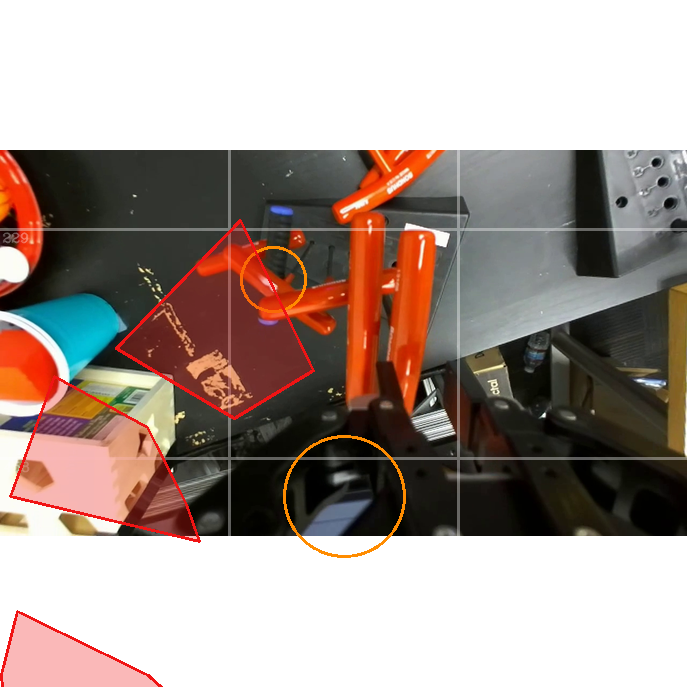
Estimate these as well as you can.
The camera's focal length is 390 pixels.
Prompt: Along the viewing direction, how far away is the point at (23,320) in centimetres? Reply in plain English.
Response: In camera coordinates, the point at (23,320) has a depth of 33 centimetres.

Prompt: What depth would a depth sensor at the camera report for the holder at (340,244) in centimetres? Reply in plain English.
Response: The distance from the camera to the holder at (340,244) is 41 centimetres.

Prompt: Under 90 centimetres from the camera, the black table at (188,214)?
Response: Yes

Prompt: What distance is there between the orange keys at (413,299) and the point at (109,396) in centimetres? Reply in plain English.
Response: The distance from the orange keys at (413,299) to the point at (109,396) is 40 centimetres.

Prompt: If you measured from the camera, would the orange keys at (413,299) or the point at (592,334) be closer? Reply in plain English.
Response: Between the orange keys at (413,299) and the point at (592,334), the one closer to the camera is the orange keys at (413,299).

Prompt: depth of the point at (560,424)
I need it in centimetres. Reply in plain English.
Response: Measured from the camera, the point at (560,424) is 12 centimetres away.

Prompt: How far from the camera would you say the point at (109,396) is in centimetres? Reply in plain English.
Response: The point at (109,396) has a depth from the camera of 44 centimetres.

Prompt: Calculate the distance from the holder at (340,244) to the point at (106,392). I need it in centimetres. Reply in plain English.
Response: The distance separating the holder at (340,244) and the point at (106,392) is roughly 31 centimetres.

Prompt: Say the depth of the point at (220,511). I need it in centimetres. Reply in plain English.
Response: From where the picture was taken, the point at (220,511) is about 8 centimetres away.

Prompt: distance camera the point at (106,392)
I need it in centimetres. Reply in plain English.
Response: The camera sees the point at (106,392) at a depth of 44 centimetres.

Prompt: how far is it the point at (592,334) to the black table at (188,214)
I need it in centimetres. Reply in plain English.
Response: Taking depth into account, the point at (592,334) and the black table at (188,214) are 136 centimetres apart.

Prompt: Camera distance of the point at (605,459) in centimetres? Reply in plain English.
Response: Along the camera's viewing axis, the point at (605,459) is 10 centimetres out.

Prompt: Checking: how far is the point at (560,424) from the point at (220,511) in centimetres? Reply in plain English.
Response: From the point at (560,424) to the point at (220,511) it is 10 centimetres.

